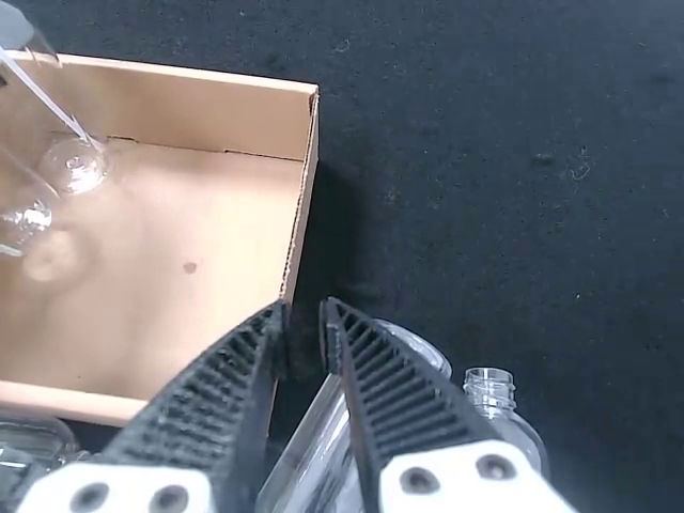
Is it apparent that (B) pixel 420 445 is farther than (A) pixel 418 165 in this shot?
No

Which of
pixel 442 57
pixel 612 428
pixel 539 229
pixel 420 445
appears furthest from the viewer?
pixel 442 57

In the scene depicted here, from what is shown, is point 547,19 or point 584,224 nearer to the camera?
point 584,224

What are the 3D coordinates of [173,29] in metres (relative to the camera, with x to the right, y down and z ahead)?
(-0.101, -0.138, 0.304)

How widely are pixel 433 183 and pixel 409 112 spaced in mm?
49

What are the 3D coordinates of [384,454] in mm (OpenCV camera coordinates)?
(9, 36, 86)

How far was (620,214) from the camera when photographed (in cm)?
24.8

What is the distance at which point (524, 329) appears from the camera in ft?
0.725

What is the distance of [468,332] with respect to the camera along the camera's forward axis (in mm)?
220

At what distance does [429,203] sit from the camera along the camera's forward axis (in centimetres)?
25.0

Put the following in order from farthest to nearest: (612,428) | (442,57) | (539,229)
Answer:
(442,57)
(539,229)
(612,428)

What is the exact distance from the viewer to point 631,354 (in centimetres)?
21.7

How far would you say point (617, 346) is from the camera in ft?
0.716

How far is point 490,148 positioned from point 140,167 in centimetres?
18.8

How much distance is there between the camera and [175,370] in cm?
20.9

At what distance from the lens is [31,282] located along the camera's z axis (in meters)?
0.226

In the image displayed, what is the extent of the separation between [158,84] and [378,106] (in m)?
0.120

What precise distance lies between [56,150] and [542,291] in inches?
9.94

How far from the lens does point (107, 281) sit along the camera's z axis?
227 millimetres

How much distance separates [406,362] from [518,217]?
163 millimetres

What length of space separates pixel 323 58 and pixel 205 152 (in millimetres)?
96

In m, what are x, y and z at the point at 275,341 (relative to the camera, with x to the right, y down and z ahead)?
(-0.016, 0.024, 0.124)

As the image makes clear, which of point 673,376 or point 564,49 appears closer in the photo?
point 673,376
